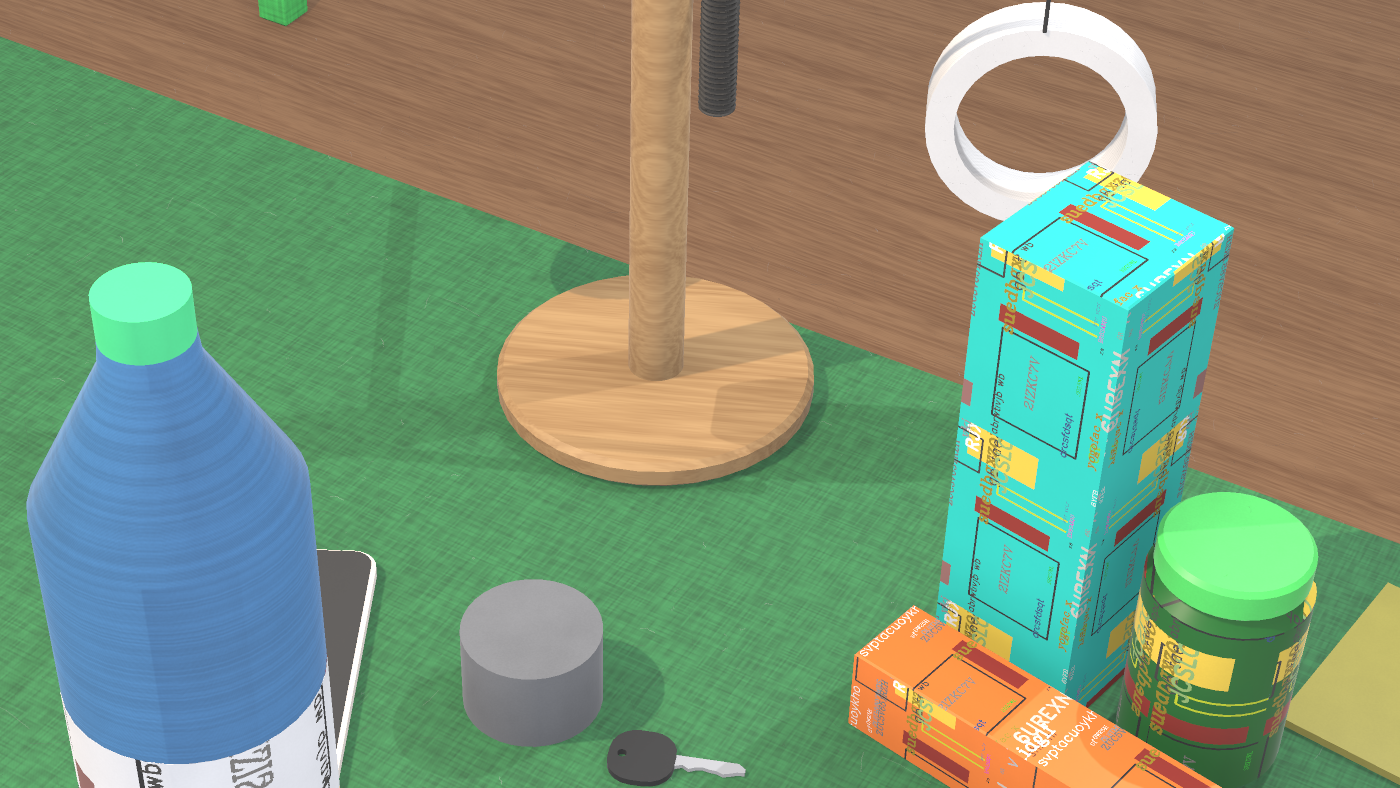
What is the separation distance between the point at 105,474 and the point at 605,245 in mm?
1684

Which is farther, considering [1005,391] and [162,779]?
[1005,391]

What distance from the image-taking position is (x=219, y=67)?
2654mm

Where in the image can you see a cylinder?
[532, 662]

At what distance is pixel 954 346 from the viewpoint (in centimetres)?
230.4

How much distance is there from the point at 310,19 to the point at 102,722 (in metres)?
2.027

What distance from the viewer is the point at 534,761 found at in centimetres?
100.9

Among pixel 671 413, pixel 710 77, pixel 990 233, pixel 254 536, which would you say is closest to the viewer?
pixel 254 536

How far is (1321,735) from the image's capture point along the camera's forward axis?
1.026 m

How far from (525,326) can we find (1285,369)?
1246 mm

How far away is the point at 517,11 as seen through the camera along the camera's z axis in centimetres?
276.2

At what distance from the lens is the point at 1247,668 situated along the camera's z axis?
0.955 metres

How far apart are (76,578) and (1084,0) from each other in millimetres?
2211

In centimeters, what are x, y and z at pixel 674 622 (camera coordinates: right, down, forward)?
(-1.1, 9.9, 107.4)

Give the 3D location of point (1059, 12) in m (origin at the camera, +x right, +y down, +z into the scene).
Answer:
(0.155, -0.165, 1.070)

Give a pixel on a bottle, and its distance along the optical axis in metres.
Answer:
(179, 563), 0.747 metres

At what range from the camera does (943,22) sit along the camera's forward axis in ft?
9.077

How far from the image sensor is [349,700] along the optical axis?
102.3 cm

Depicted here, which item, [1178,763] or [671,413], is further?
[671,413]
